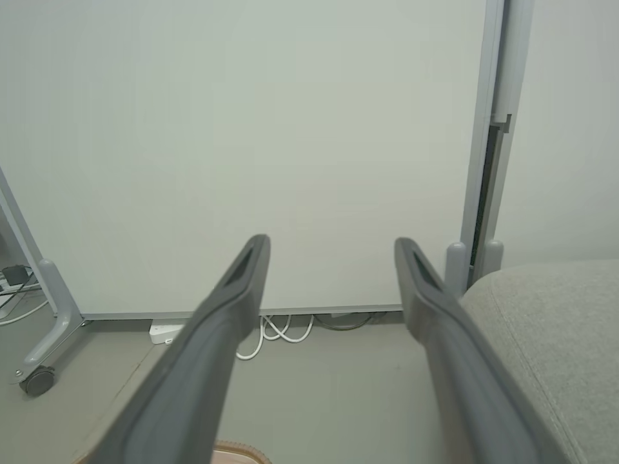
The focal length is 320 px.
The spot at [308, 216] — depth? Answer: 65.7 cm
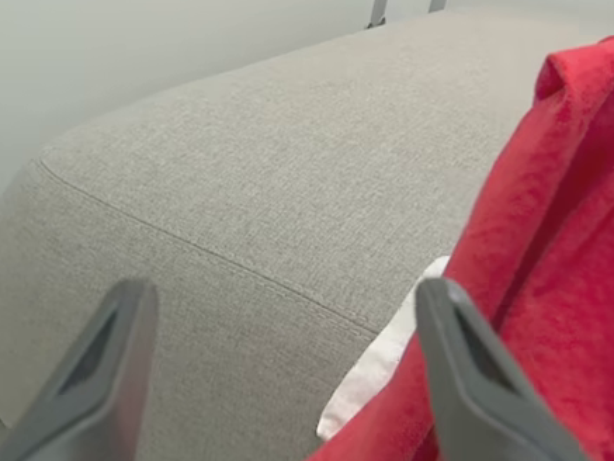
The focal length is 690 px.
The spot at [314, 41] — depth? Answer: 132.8 cm
